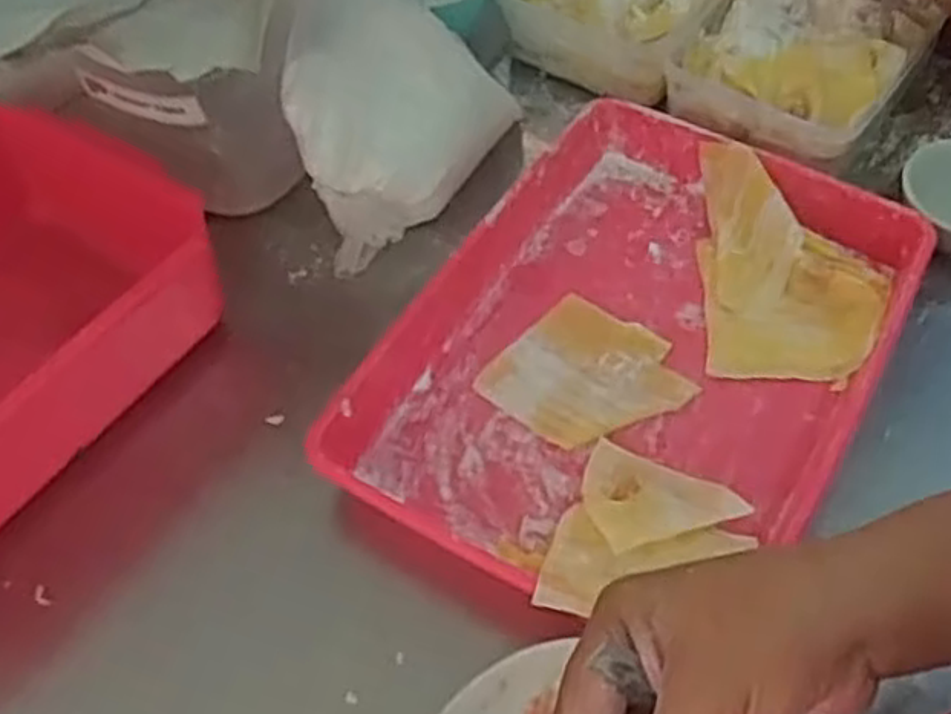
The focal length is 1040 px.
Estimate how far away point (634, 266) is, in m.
0.649
